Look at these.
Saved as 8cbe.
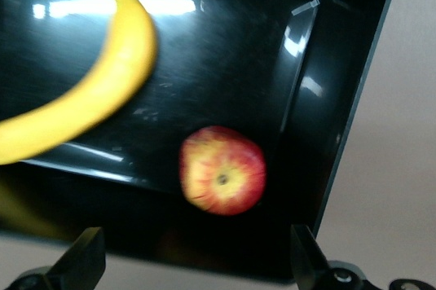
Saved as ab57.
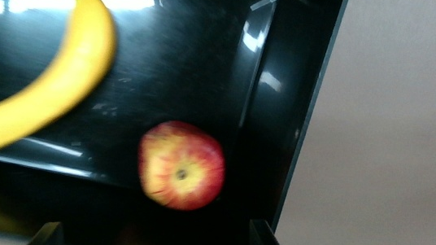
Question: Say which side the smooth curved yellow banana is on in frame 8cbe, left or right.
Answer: left

